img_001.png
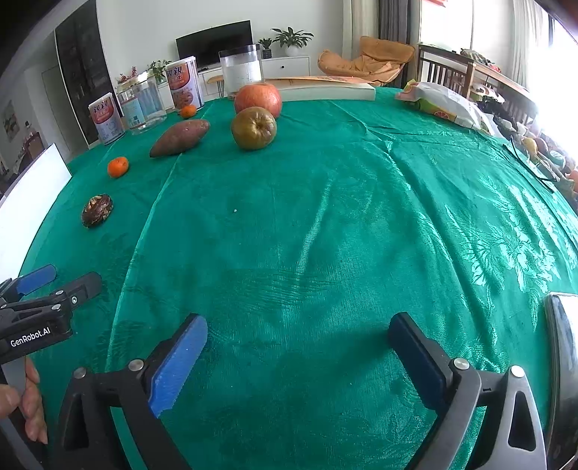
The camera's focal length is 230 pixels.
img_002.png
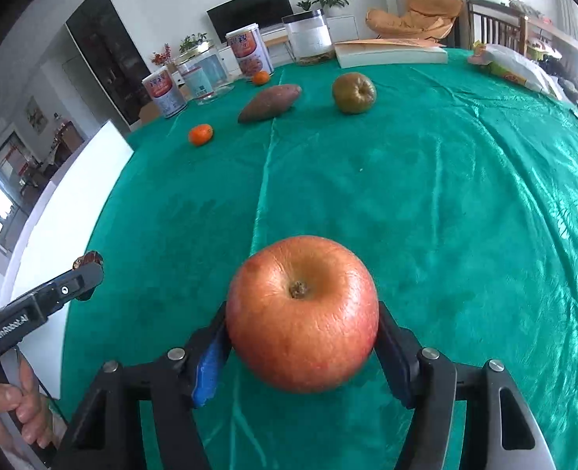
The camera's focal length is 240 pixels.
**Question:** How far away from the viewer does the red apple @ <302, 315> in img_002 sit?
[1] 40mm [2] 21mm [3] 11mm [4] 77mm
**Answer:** 4

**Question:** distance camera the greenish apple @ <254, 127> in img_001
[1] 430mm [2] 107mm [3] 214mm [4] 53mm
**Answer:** 3

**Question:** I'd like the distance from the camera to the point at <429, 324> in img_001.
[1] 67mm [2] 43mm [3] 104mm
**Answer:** 3

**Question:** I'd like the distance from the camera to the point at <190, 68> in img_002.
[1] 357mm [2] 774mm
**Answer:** 1

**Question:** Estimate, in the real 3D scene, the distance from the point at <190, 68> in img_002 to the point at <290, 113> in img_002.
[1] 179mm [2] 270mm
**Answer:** 2

